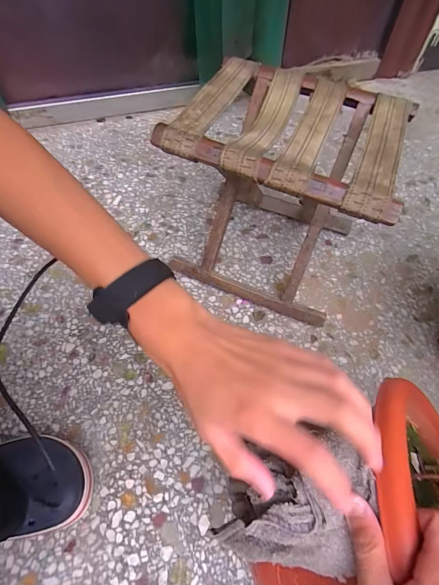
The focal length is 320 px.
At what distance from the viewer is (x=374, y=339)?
56.2 cm

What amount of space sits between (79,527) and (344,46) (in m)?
1.421

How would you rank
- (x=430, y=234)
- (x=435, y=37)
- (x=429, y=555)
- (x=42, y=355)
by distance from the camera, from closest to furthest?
(x=429, y=555) < (x=42, y=355) < (x=430, y=234) < (x=435, y=37)

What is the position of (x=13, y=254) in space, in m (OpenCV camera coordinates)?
(-0.425, -0.078, 0.653)

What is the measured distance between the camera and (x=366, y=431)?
8.14 inches

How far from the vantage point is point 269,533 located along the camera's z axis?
23.2cm

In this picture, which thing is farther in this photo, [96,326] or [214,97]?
[96,326]

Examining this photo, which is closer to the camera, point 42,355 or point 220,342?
point 220,342

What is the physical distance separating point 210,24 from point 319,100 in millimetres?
500

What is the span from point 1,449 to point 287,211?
65.5cm

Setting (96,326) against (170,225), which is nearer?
(96,326)

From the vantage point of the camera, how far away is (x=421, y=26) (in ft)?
3.080

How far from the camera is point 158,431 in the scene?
47.9 centimetres

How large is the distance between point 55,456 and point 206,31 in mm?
966

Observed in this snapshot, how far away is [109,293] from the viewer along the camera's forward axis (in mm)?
239

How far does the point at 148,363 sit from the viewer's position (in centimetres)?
53.5

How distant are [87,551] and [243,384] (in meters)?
0.371

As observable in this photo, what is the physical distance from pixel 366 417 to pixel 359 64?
1135 mm

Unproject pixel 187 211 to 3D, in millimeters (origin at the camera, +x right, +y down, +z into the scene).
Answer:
(-74, -185, 721)

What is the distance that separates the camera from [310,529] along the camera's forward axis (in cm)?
21.6

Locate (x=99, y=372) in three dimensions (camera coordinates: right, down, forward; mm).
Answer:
(-199, 134, 526)

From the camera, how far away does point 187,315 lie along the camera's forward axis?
0.255 m

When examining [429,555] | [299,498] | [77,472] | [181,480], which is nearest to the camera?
[429,555]
